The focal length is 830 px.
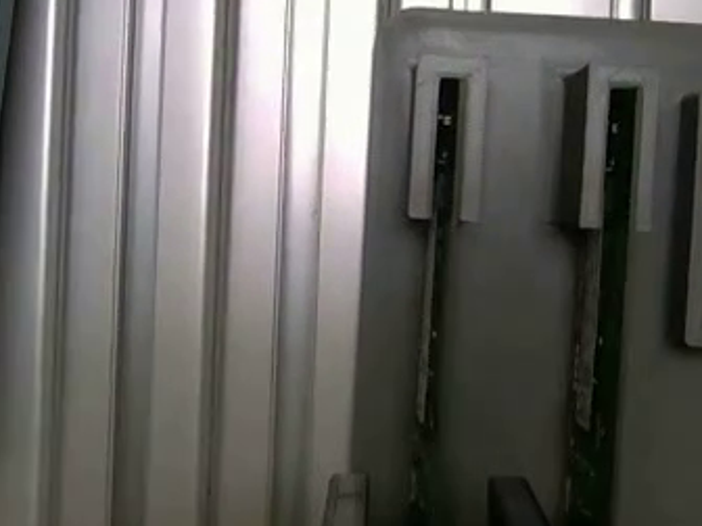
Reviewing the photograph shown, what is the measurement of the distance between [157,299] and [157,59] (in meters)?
0.06

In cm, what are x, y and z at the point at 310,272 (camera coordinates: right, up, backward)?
(-1.0, -0.2, -20.7)

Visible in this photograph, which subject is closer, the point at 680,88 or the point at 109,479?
the point at 680,88

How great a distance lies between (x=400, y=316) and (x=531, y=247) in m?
0.04

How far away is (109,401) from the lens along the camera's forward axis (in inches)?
8.29

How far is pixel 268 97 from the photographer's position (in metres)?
0.20

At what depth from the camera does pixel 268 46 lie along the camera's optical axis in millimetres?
202

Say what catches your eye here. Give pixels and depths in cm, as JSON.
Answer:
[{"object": "grey holder", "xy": [517, 370], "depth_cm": 19.8}]

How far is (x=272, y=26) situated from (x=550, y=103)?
7.1 centimetres

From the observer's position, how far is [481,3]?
0.20 meters

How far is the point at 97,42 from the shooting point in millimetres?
203

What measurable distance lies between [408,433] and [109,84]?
4.45 inches

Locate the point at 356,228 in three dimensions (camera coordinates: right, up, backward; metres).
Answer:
(0.001, 0.009, -0.203)

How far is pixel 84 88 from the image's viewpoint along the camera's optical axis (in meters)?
0.20

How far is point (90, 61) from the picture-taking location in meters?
0.20

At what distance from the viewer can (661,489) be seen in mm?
199
